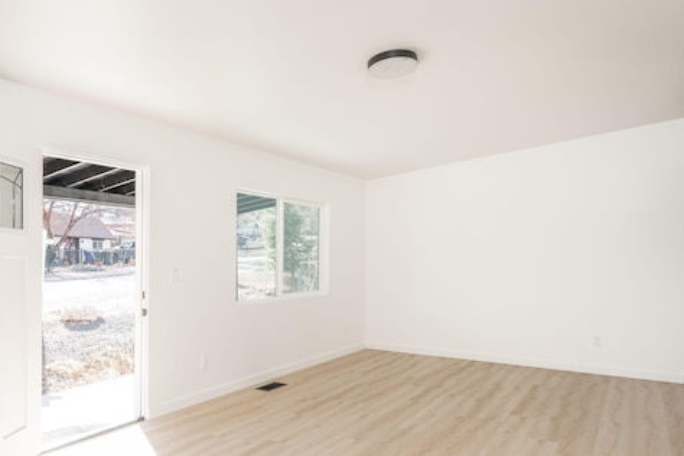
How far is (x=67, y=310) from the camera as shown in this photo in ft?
15.3

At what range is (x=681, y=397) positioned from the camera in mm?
4078

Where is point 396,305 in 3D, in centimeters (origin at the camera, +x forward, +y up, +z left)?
(624, -114, -77)

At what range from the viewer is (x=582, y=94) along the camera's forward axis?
364 cm

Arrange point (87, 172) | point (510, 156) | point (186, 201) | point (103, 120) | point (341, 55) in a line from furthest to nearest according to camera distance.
point (510, 156)
point (87, 172)
point (186, 201)
point (103, 120)
point (341, 55)

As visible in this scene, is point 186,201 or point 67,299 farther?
point 67,299

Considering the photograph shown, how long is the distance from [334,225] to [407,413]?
2903 mm

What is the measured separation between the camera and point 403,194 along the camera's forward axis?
20.7 ft

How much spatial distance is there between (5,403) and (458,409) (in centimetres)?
344

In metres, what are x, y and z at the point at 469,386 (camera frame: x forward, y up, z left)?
(4.48, -1.67, -1.33)

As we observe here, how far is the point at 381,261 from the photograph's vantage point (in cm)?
642

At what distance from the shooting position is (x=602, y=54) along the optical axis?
2927 mm

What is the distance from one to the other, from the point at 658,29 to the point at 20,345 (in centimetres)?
434

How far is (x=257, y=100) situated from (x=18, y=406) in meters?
2.69

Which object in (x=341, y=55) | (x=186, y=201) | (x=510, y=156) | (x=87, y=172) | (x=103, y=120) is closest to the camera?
(x=341, y=55)

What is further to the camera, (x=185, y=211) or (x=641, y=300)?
(x=641, y=300)

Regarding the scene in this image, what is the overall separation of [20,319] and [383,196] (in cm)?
485

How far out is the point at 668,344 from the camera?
15.1 feet

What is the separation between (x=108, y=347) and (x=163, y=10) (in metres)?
4.17

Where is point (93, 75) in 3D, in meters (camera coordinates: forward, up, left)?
(2.75, 1.00, 1.65)

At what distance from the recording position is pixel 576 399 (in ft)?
13.3

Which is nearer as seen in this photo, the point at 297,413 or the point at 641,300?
the point at 297,413

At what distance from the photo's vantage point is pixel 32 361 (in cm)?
265
